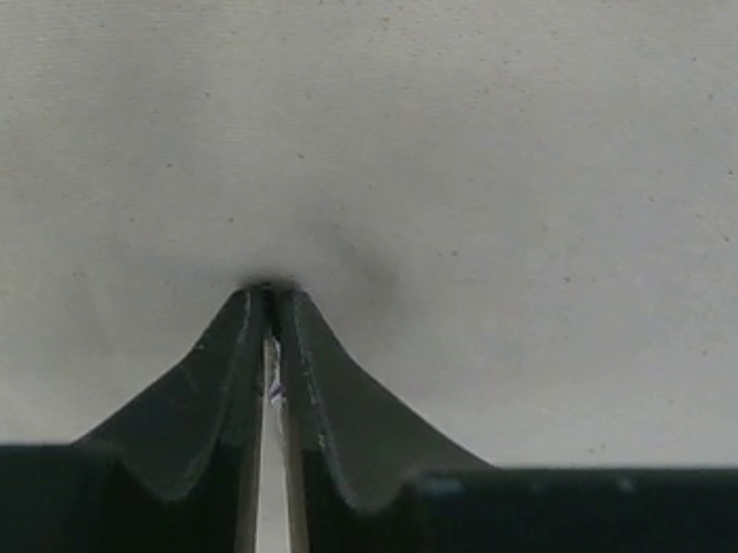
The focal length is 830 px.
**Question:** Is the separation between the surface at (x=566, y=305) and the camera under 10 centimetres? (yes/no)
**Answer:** No.

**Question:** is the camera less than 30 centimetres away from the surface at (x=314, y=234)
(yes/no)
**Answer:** Yes.

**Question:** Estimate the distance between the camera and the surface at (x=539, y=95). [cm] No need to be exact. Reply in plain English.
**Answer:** Looking through the camera, the surface at (x=539, y=95) is about 14 centimetres away.

